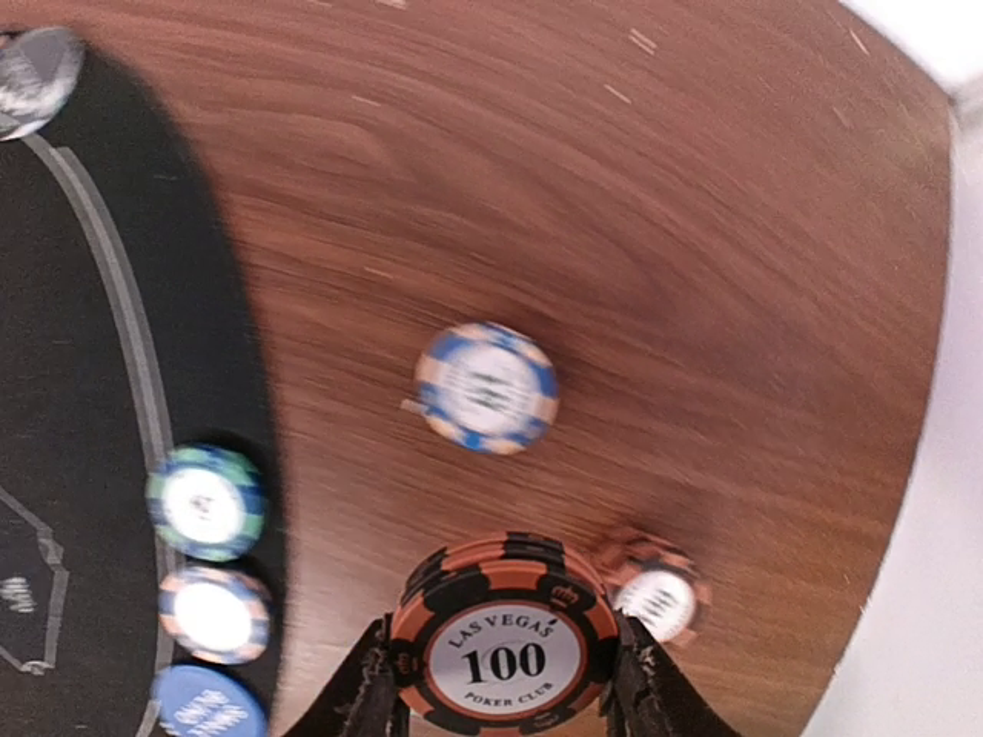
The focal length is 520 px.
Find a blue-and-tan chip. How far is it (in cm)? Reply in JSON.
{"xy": [486, 387], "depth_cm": 16.6}
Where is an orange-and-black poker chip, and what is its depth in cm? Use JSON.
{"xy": [504, 633], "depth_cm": 7.7}
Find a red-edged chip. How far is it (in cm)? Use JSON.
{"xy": [658, 596], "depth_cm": 15.5}
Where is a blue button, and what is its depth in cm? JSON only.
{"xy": [208, 710], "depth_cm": 15.6}
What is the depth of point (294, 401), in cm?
17.4
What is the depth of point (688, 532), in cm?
19.1
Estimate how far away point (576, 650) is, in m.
0.079
